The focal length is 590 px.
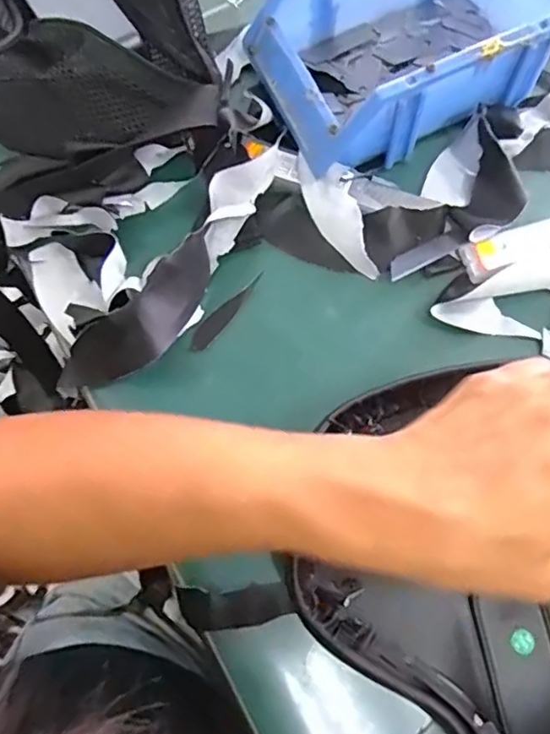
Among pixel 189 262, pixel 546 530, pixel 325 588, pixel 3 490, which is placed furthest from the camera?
pixel 189 262

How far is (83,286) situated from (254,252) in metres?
0.110

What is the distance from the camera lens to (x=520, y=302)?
0.355 m

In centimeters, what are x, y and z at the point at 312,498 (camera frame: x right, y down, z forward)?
(1.4, 4.7, 21.6)

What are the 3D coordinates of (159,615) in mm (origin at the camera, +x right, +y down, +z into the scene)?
(-88, 188, 473)

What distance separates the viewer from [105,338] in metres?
0.345

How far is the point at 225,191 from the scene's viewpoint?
0.365 m

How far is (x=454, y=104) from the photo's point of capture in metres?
0.360

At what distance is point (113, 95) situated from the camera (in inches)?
14.27

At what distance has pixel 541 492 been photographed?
199 millimetres

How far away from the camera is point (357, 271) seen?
368 mm

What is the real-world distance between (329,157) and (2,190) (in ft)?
0.708

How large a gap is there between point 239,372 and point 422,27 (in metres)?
0.283

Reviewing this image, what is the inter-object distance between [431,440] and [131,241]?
24.2 centimetres

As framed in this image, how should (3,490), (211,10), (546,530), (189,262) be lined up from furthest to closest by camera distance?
(211,10) > (189,262) > (3,490) > (546,530)

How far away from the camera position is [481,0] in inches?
16.03

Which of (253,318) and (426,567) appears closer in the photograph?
(426,567)

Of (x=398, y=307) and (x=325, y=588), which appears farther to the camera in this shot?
(x=398, y=307)

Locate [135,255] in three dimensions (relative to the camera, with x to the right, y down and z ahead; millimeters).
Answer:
(-88, -72, 376)

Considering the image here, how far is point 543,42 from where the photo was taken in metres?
0.324

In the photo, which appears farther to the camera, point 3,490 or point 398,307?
point 398,307

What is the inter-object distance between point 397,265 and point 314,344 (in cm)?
7.2

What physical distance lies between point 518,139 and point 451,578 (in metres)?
0.287
